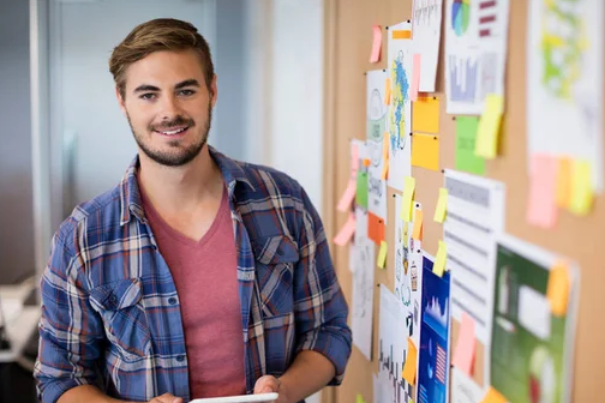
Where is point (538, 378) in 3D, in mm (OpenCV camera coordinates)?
(344, 258, 1124)

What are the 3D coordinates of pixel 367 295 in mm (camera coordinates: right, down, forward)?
(189, 273, 2247)

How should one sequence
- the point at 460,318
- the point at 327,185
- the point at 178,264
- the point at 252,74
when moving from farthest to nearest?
the point at 252,74 > the point at 327,185 > the point at 178,264 > the point at 460,318

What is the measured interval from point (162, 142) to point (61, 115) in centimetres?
202

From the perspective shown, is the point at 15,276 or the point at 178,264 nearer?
the point at 178,264

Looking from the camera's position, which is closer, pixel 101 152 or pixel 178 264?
pixel 178 264

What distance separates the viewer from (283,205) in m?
1.90

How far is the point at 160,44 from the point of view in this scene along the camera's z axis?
5.90 feet

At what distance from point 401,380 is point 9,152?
9.19ft

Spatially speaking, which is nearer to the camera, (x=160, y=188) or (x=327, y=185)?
(x=160, y=188)

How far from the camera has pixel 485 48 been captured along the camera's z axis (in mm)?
1286

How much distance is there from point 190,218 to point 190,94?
291mm

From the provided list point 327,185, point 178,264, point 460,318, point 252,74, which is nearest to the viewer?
point 460,318

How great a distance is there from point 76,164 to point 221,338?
6.95ft

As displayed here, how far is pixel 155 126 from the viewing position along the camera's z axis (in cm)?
178

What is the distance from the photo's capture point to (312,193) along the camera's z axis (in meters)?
2.91

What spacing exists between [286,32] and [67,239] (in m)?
1.60

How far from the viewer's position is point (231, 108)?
12.1 feet

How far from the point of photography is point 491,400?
4.26 feet

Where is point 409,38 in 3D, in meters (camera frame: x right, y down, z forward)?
(0.24, -0.37, 1.76)

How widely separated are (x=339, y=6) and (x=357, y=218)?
26.8 inches

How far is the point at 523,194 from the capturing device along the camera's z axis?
1159mm

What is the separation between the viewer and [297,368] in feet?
5.88
